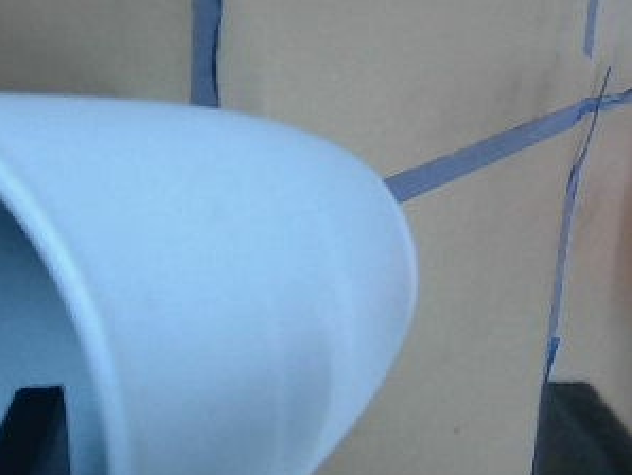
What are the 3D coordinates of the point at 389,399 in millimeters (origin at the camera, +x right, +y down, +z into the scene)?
(23, 52, 329)

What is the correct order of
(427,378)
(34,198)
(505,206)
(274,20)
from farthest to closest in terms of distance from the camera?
(505,206)
(427,378)
(274,20)
(34,198)

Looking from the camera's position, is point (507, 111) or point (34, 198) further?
point (507, 111)

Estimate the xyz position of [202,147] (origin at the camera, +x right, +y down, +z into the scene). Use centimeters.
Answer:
(-1.6, -1.2, 13.5)

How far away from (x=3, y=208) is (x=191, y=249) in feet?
0.198

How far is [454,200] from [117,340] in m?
0.245

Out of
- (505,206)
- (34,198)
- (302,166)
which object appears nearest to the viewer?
(34,198)

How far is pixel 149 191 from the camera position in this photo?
0.118 metres

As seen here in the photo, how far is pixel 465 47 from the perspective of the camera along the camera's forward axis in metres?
0.317

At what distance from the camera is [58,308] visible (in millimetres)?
182

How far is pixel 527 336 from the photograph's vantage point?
42.5cm

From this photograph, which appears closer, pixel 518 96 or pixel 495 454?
pixel 518 96

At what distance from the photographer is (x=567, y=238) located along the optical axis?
0.440 m

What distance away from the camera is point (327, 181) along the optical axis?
15.8 cm

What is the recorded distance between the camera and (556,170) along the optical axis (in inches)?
16.16

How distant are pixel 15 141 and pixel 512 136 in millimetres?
277

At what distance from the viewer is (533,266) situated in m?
0.414

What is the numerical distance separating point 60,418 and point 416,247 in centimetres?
19.4

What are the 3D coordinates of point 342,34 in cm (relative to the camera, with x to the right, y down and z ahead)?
(0.7, -5.2, 25.5)

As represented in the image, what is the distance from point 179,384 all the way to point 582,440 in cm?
5.8

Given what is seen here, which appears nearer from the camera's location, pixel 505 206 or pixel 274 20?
pixel 274 20

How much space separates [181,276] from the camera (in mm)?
115

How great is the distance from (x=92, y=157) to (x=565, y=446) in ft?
0.252
